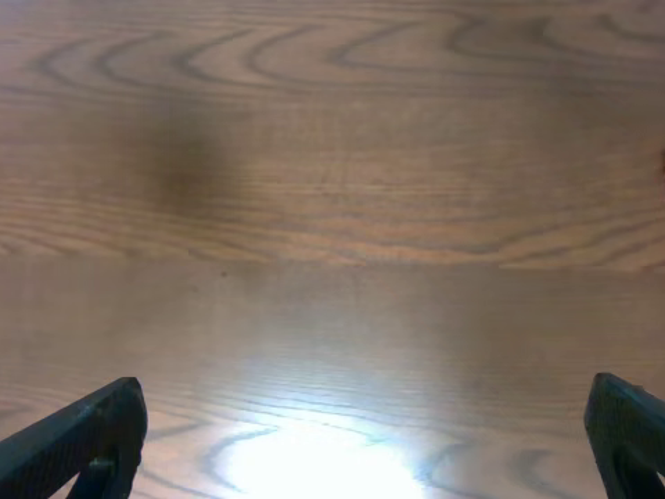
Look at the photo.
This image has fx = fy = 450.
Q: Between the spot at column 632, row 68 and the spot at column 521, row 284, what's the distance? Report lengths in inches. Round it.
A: 10
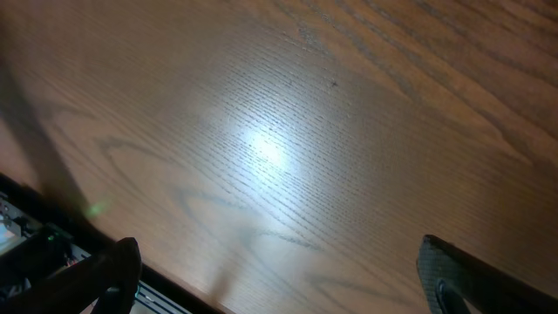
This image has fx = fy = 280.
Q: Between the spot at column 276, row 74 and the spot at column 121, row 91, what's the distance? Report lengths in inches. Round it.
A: 7
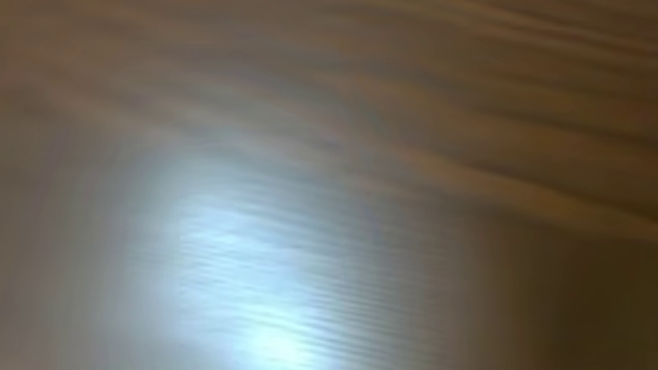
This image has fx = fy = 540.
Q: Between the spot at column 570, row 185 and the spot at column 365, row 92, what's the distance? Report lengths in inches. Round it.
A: 4
